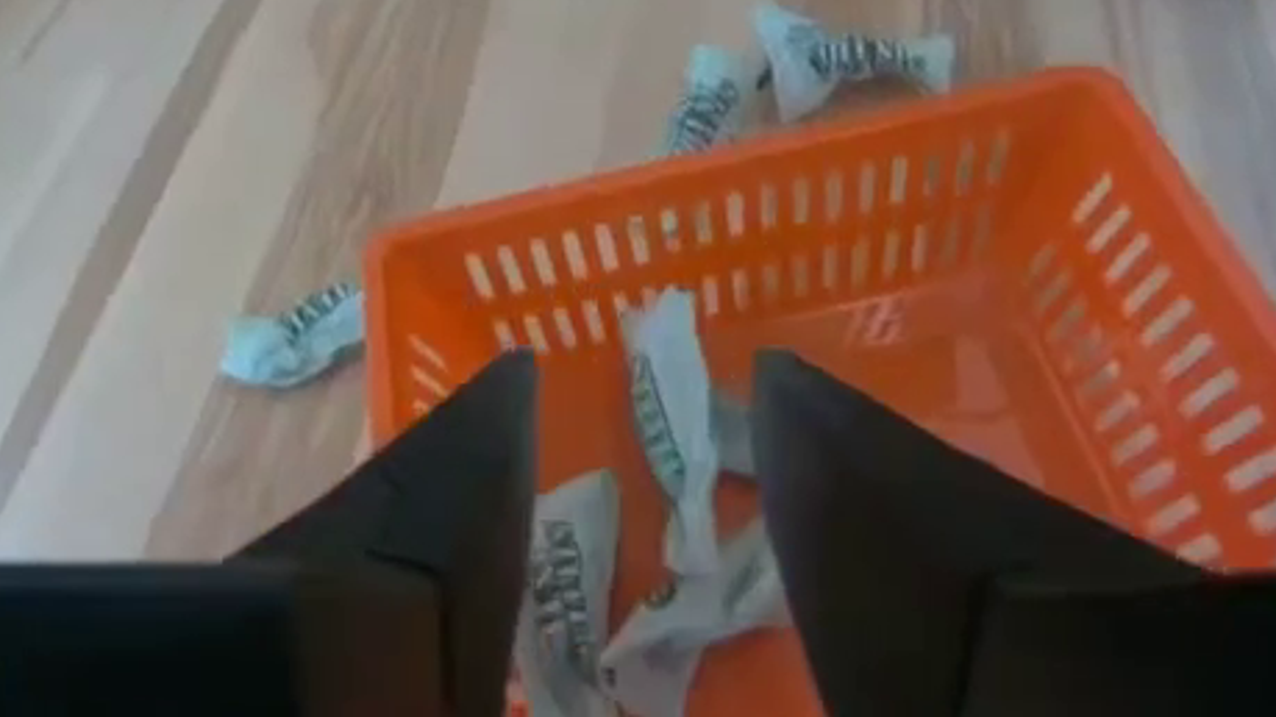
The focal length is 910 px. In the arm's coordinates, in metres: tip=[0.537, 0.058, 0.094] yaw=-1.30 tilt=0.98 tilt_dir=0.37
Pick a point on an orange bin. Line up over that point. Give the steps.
Orange bin: pixel (966, 240)
Where the gripper would land: (680, 568)
Offset right in the image ≈ 0.070 m
Offset up in the image ≈ 0.068 m
Image right, in the arm's axes = (cos(yaw), sin(yaw)) = (cos(-1.30), sin(-1.30)) = (0.267, -0.964)
Image up, in the arm's axes = (-sin(yaw), cos(yaw)) = (0.964, 0.267)
Move = offset right × image right + offset up × image up = 0.070 × (0.267, -0.964) + 0.068 × (0.964, 0.267) = (0.084, -0.049) m
Goal = tip + move = (0.537, 0.058) + (0.084, -0.049) = (0.621, 0.009) m
Distance to move = √(0.084² + (-0.049)²) = 0.097 m
Lined up before moving (within 0.02 m)? 0.097 ≥ 0.02, so no
